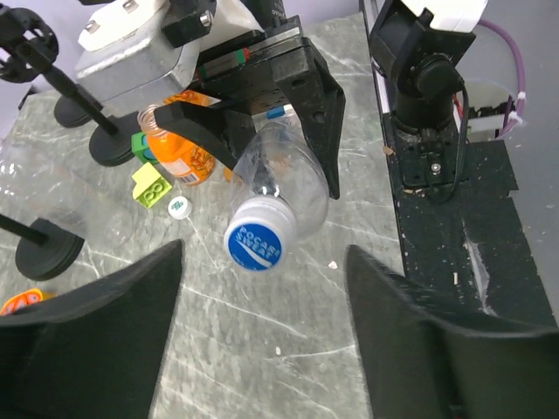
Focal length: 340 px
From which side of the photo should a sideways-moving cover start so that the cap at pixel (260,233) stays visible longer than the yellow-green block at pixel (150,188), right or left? left
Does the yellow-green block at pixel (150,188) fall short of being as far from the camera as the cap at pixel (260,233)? no
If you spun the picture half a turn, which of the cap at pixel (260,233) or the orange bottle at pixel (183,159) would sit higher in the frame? the cap
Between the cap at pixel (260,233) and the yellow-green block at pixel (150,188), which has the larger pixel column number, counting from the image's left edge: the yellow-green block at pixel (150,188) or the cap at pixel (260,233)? the cap
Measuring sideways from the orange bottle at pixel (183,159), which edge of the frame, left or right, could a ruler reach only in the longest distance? right
